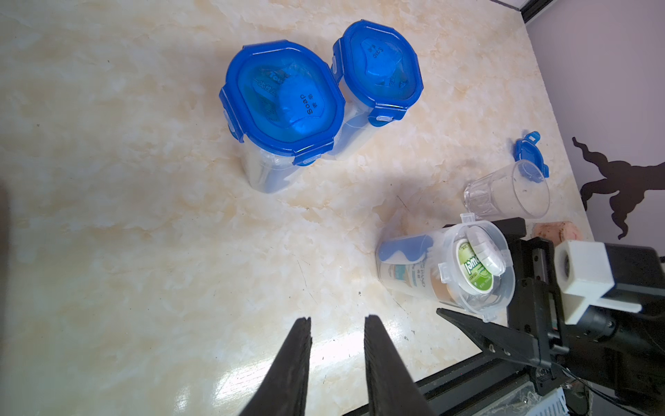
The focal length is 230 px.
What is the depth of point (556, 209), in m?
0.505
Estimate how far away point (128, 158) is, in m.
0.244
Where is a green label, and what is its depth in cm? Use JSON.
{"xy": [474, 272], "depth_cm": 20.1}
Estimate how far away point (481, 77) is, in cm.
50.6
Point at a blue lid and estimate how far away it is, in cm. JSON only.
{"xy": [280, 96], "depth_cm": 16.3}
